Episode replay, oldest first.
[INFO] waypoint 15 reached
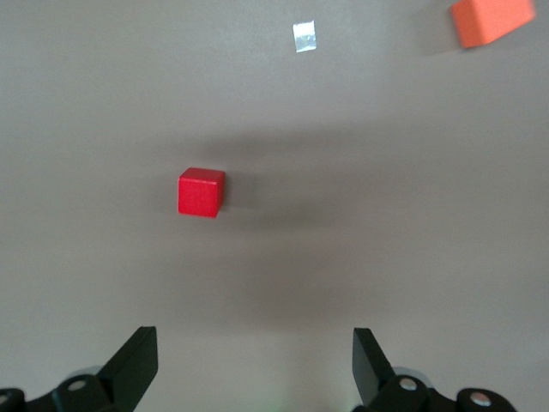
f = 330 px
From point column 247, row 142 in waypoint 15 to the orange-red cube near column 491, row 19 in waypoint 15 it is 29 centimetres.
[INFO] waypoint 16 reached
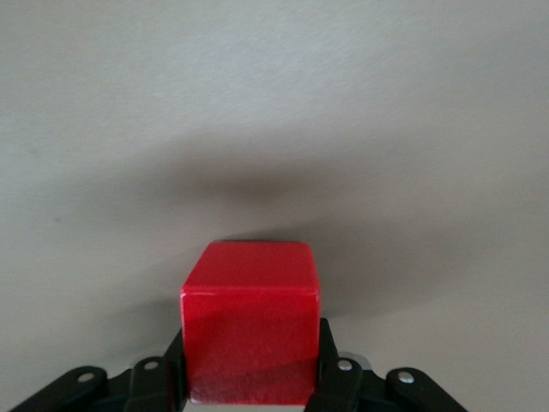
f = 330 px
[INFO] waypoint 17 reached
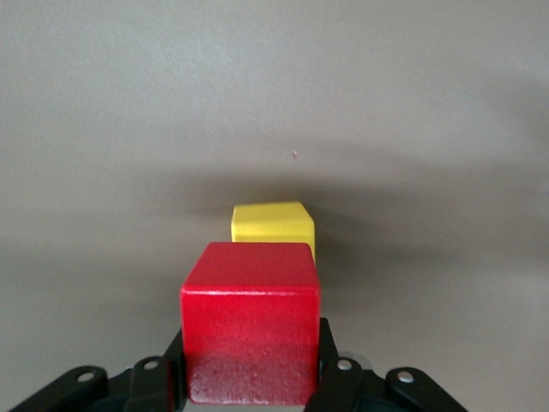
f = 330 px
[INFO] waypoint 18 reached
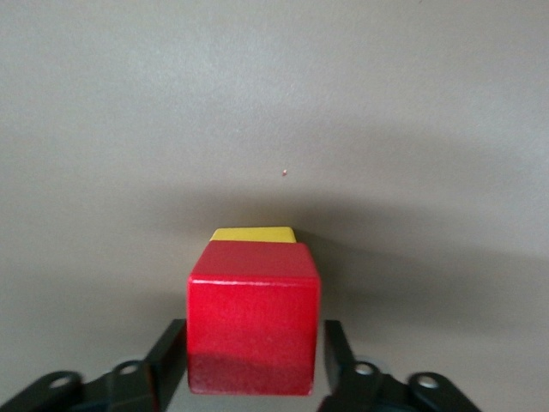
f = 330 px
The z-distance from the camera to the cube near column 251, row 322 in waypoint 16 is 12 centimetres.
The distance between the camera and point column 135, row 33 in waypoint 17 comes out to 21 centimetres.
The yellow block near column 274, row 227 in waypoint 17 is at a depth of 19 centimetres.
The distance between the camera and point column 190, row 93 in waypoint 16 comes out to 14 centimetres.
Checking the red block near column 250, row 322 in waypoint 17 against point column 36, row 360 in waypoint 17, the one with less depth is the red block near column 250, row 322 in waypoint 17.
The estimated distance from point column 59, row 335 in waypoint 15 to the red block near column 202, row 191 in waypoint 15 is 39 centimetres.
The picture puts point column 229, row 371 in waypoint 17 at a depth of 13 centimetres.
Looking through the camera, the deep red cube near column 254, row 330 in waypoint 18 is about 13 centimetres away.
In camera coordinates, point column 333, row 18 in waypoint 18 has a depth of 19 centimetres.
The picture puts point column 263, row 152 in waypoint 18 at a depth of 21 centimetres.
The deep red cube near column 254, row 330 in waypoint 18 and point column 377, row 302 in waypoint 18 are 13 centimetres apart.
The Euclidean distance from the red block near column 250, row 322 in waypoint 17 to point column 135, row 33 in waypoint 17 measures 19 centimetres.
